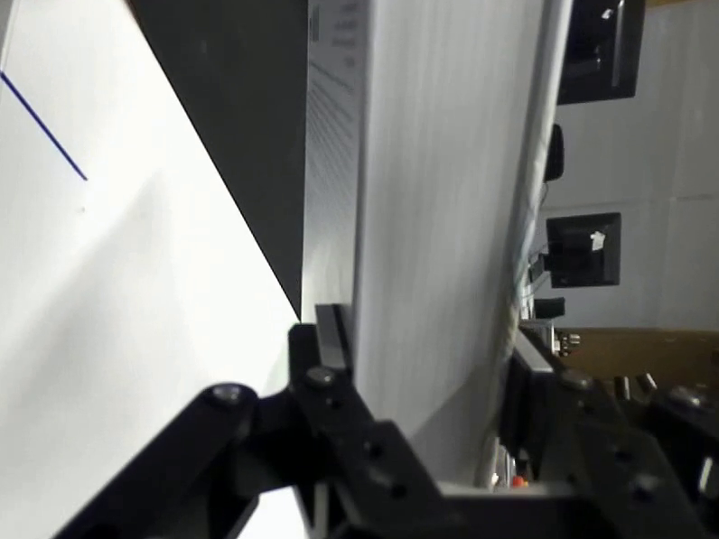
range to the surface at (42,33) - 0.276 m
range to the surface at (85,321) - 0.296 m
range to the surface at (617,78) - 2.818 m
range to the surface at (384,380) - 0.145 m
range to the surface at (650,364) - 6.372 m
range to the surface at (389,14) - 0.118 m
